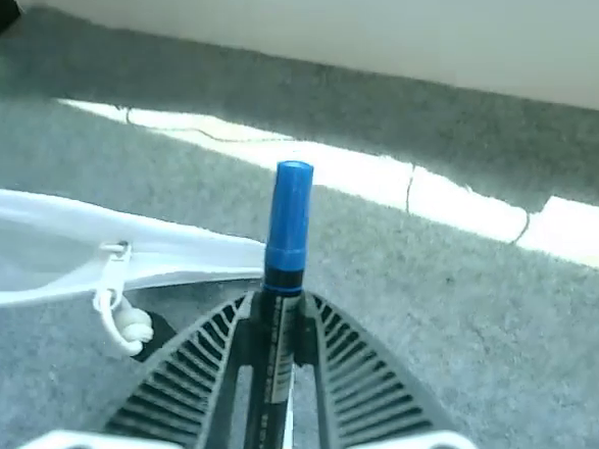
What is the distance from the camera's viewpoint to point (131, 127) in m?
0.479

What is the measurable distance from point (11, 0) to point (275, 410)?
758 mm

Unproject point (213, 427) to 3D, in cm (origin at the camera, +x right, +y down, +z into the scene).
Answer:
(-1.6, 3.7, 8.4)

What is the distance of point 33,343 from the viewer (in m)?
0.355

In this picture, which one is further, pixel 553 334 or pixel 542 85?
pixel 542 85

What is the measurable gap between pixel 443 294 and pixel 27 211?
26.4cm

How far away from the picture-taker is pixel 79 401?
32.5cm

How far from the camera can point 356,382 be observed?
0.305 ft

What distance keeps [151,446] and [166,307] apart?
296 millimetres

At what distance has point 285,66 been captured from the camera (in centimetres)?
50.2

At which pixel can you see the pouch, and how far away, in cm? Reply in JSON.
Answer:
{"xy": [79, 249], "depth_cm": 20.0}

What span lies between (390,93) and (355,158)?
0.298 ft

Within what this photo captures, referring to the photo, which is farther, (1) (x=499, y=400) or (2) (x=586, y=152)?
(2) (x=586, y=152)

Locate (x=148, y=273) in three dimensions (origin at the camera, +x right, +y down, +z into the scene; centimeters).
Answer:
(-6.8, 2.2, 20.8)

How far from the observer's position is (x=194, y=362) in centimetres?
9.8

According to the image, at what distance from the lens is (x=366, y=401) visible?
8.8 cm

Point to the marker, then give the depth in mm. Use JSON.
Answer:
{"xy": [288, 228], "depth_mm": 122}

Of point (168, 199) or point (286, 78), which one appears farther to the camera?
point (286, 78)

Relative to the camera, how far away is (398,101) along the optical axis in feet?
1.467
